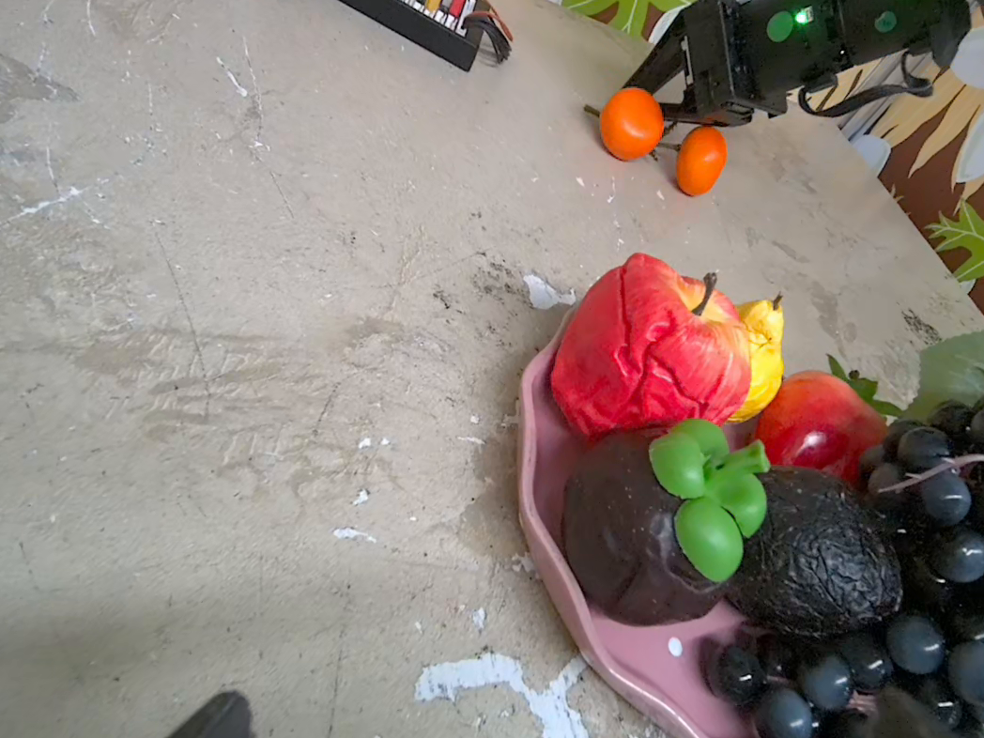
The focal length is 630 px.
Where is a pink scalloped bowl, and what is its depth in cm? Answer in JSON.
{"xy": [673, 688], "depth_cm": 21.7}
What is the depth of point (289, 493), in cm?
20.1
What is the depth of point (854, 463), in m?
0.272
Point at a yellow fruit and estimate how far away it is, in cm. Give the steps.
Pixel: (767, 378)
Opposite edges: (756, 414), (763, 299)
Span in the image = √((763 − 756)² + (414 − 299)²) = 115 px
Actual span ≈ 4.9 cm
Distance = focal length × actual span / span in the image = 630 × 4.9 / 115 = 26.8 cm
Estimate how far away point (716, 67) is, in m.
0.385
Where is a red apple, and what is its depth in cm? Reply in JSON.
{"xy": [818, 425], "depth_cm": 27.9}
